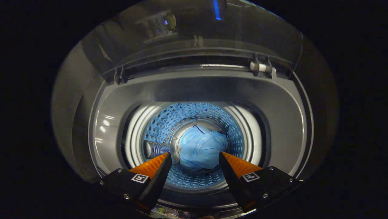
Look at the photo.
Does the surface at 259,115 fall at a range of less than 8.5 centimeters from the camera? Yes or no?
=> No.
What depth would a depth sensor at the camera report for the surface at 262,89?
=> 11.2 centimeters.
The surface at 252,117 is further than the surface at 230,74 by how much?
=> 5.6 centimeters.
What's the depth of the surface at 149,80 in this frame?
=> 12.0 centimeters.
